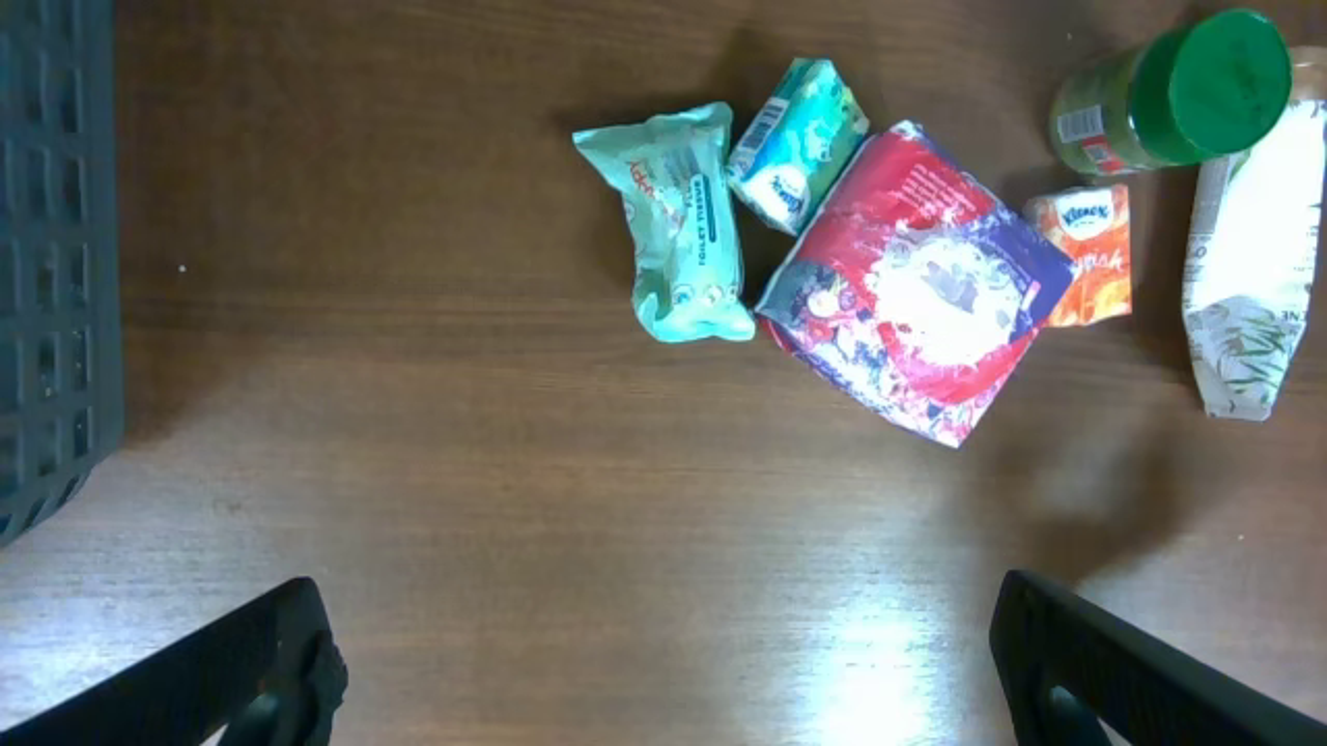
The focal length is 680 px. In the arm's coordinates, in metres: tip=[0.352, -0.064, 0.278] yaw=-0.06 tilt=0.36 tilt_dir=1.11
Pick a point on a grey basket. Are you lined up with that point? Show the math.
Grey basket: at (63, 369)
Where the gripper would land: (587, 370)
Offset right in the picture ≈ -0.227 m
Offset up in the picture ≈ 0.009 m
Picture right, in the arm's axes = (cos(yaw), sin(yaw)) = (cos(-0.06), sin(-0.06)) = (0.998, -0.060)
Picture up, in the arm's axes = (-sin(yaw), cos(yaw)) = (0.060, 0.998)
Move = offset right * picture right + offset up * picture up = -0.227 * (0.998, -0.060) + 0.009 * (0.060, 0.998) = (-0.226, 0.023) m
Goal = tip + move = (0.352, -0.064) + (-0.226, 0.023) = (0.126, -0.041) m
Distance to move = sqrt((-0.226)^2 + 0.023^2) = 0.227 m
Lined up (within 0.02 m)? 0.227 >= 0.02, so no
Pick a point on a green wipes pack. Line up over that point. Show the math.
Green wipes pack: at (656, 158)
Where the gripper would land: (587, 370)
Offset right in the picture ≈ 0.034 m
Offset up in the picture ≈ 0.109 m
Picture right, in the arm's axes = (cos(yaw), sin(yaw)) = (cos(-0.06), sin(-0.06)) = (0.998, -0.060)
Picture up, in the arm's axes = (-sin(yaw), cos(yaw)) = (0.060, 0.998)
Move = offset right * picture right + offset up * picture up = 0.034 * (0.998, -0.060) + 0.109 * (0.060, 0.998) = (0.040, 0.107) m
Goal = tip + move = (0.352, -0.064) + (0.040, 0.107) = (0.392, 0.043) m
Distance to move = sqrt(0.040^2 + 0.107^2) = 0.114 m
Lined up before moving (within 0.02 m)? 0.114 >= 0.02, so no
